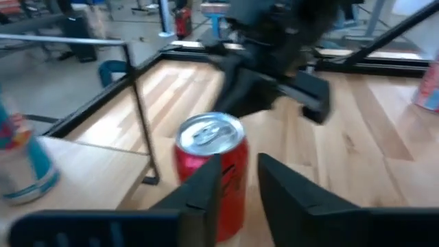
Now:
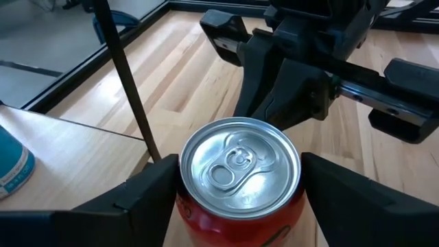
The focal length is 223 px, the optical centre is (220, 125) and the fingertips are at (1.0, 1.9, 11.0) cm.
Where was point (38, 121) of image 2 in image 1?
[59, 143]
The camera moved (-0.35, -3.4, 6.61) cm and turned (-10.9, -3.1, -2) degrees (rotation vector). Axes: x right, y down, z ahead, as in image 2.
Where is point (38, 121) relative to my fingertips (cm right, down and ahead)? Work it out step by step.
Match in image 1: (59, 143)
Lens distortion: small
With the camera's turn undone = (59, 143) rotated by (10.9, 3.1, 2) degrees = (76, 95)
Parallax in x = 76 - 38 = 38 px
Pixels from centre = 76 - 220 = -144 px
Depth = (focal length · move right - pixels from centre · move ahead) / parallax = (223 · (-0.35) - (-144) · 6.61) / 38 = (-78.05 - (-951.84)) / 38 = 873.79 / 38 = 23.0 cm
Right of the camera ≈ -19.1 cm
Down from the camera ≈ -0.5 cm
Offset = (right, down, depth) - fingertips = (-19.1, -0.5, 23.0) - (1.0, 1.9, 11.0) = (-20.1, -2.4, 12.0) cm
If I closed now, would that point be between the fingertips? no
